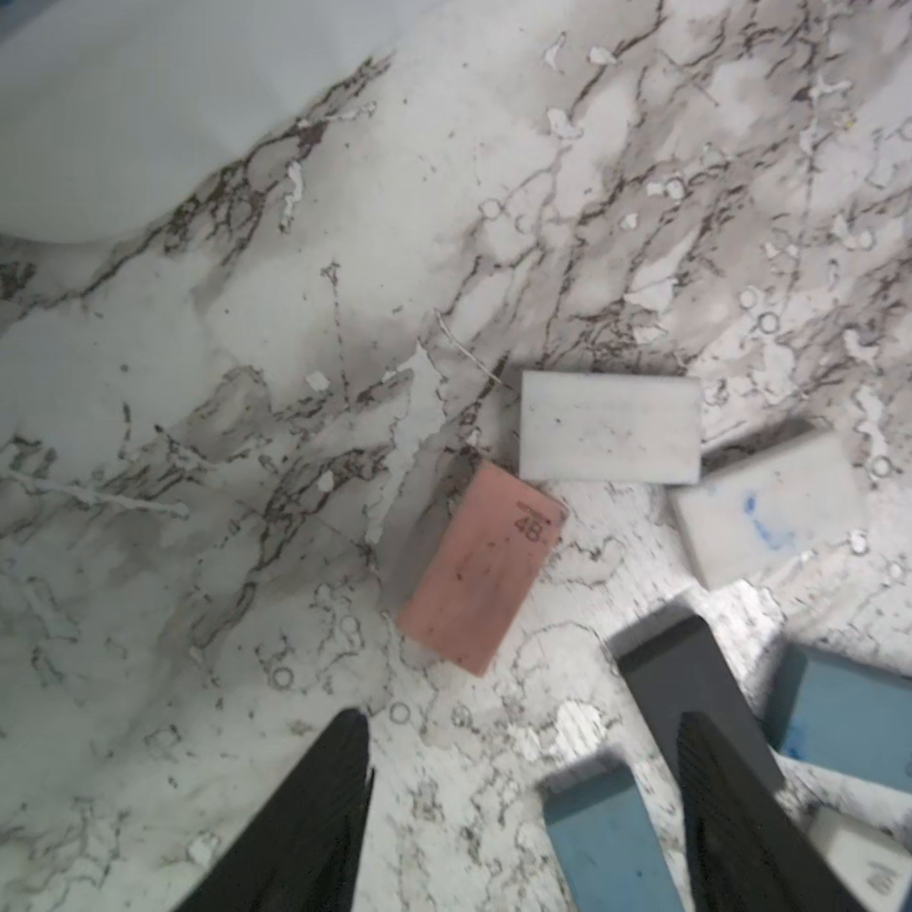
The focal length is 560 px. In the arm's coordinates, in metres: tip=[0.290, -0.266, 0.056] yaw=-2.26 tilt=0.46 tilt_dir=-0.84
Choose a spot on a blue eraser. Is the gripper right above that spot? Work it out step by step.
Blue eraser: at (606, 837)
Spot straight below the gripper: (501, 645)
Gap right in the picture ≈ 0.025 m
Gap up in the picture ≈ -0.044 m
Picture right, in the arm's axes = (cos(yaw), sin(yaw)) = (cos(-2.26), sin(-2.26)) = (-0.636, -0.772)
Picture up, in the arm's axes = (-sin(yaw), cos(yaw)) = (0.772, -0.636)
Move = gap right × picture right + gap up × picture up = 0.025 × (-0.636, -0.772) + (-0.044) × (0.772, -0.636) = (-0.050, 0.009) m
Goal = tip + move = (0.290, -0.266) + (-0.050, 0.009) = (0.240, -0.257) m
Distance to move = √((-0.050)² + 0.009²) = 0.051 m
Lined up (within 0.02 m)? 0.051 ≥ 0.02, so no
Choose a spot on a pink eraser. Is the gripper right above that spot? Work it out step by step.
Pink eraser: at (479, 569)
Spot straight below the gripper: (501, 645)
Gap right in the picture ≈ -0.005 m
Gap up in the picture ≈ 0.018 m
Picture right, in the arm's axes = (cos(yaw), sin(yaw)) = (cos(-2.26), sin(-2.26)) = (-0.636, -0.772)
Picture up, in the arm's axes = (-sin(yaw), cos(yaw)) = (0.772, -0.636)
Move = gap right × picture right + gap up × picture up = -0.005 × (-0.636, -0.772) + 0.018 × (0.772, -0.636) = (0.017, -0.008) m
Goal = tip + move = (0.290, -0.266) + (0.017, -0.008) = (0.307, -0.274) m
Distance to move = √(0.017² + (-0.008)²) = 0.019 m
Lined up (within 0.02 m)? 0.019 < 0.02, so yes
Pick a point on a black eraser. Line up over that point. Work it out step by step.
Black eraser: at (684, 682)
Spot straight below the gripper: (501, 645)
Gap right in the picture ≈ 0.044 m
Gap up in the picture ≈ -0.009 m
Picture right, in the arm's axes = (cos(yaw), sin(yaw)) = (cos(-2.26), sin(-2.26)) = (-0.636, -0.772)
Picture up, in the arm's axes = (-sin(yaw), cos(yaw)) = (0.772, -0.636)
Move = gap right × picture right + gap up × picture up = 0.044 × (-0.636, -0.772) + (-0.009) × (0.772, -0.636) = (-0.035, -0.028) m
Goal = tip + move = (0.290, -0.266) + (-0.035, -0.028) = (0.255, -0.294) m
Distance to move = √((-0.035)² + (-0.028)²) = 0.045 m
Lined up before moving (within 0.02 m)? 0.045 ≥ 0.02, so no
